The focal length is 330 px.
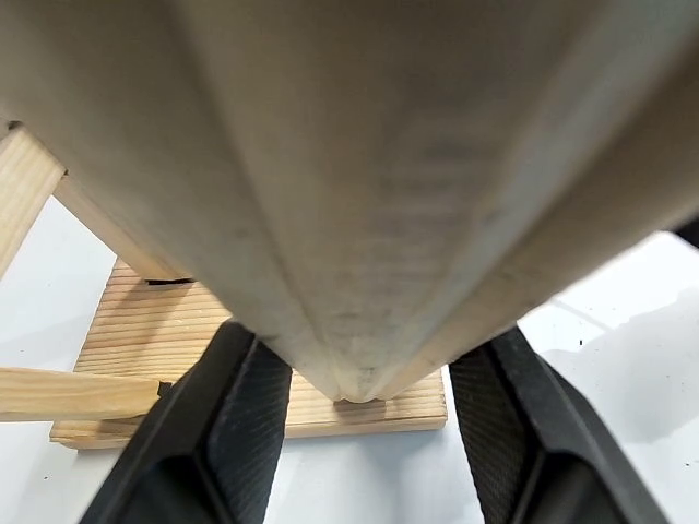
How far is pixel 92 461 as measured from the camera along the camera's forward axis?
0.639ft

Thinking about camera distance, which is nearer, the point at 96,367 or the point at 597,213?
the point at 597,213

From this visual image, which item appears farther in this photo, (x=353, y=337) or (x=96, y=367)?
(x=96, y=367)

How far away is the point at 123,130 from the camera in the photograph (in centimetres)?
3.6

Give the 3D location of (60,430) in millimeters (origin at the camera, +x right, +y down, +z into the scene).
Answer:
(-163, 80, 179)

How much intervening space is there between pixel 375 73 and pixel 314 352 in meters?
0.052

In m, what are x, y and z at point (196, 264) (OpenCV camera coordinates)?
(-0.024, -0.003, 0.048)

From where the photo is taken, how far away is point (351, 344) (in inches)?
2.57

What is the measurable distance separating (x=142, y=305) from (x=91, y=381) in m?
0.087

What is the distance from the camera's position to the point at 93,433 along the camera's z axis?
0.573 feet

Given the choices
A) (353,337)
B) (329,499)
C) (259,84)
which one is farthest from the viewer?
(329,499)

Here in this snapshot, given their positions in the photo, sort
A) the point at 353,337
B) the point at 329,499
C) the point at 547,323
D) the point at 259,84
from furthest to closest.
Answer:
the point at 547,323, the point at 329,499, the point at 353,337, the point at 259,84

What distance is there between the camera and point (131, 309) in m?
0.215

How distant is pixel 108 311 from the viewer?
21.6 cm

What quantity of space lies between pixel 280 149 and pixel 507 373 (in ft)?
0.175

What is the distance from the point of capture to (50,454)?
19.6 centimetres

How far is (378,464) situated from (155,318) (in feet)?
0.529

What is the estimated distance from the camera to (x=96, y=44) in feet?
0.100

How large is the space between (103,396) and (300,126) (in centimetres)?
16.3

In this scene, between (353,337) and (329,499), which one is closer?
(353,337)

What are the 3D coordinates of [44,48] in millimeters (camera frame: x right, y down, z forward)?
(-31, -23, 32)

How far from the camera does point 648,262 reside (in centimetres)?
25.4
